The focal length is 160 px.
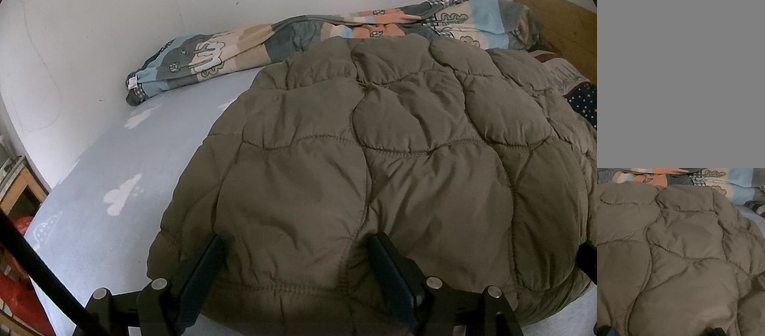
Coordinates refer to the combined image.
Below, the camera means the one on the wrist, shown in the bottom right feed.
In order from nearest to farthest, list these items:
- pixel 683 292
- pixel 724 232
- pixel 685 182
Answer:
pixel 683 292 → pixel 724 232 → pixel 685 182

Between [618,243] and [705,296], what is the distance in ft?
0.325

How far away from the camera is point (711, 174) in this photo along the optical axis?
731 mm

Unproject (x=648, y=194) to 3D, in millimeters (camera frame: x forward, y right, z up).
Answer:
(247, -51, 99)

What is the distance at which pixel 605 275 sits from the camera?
0.121 m

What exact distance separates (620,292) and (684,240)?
0.285 ft

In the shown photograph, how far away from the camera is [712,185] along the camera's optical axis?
26.76 inches

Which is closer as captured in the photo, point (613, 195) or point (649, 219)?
point (649, 219)

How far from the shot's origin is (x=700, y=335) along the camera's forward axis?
0.105 metres

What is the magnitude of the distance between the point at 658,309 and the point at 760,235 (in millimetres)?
258

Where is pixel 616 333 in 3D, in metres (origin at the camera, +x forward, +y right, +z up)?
(0.098, -0.048, -0.059)

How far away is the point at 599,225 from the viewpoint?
173 millimetres

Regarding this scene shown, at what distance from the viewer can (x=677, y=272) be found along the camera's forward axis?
138mm

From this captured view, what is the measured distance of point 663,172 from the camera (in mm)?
720

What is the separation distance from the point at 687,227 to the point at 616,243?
0.085 metres

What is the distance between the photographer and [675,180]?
673 millimetres

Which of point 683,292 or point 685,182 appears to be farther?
point 685,182
